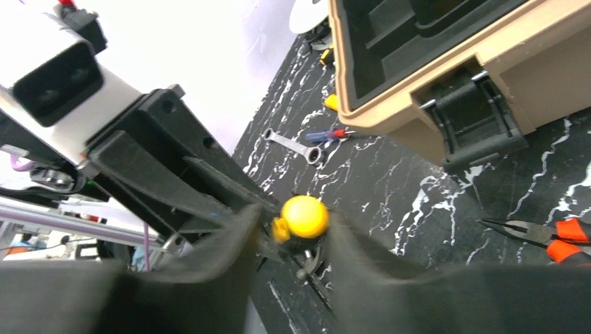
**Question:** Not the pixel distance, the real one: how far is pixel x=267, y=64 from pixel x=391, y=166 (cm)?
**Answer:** approx 54cm

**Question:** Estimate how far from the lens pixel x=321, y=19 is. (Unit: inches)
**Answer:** Roughly 24in.

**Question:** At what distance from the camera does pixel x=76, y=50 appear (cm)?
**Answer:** 15cm or so.

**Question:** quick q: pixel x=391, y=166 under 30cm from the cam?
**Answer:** Nope.

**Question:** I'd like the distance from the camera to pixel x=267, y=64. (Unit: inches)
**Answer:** The depth is 33in.

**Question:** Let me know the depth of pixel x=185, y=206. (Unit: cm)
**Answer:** It's 17cm away.

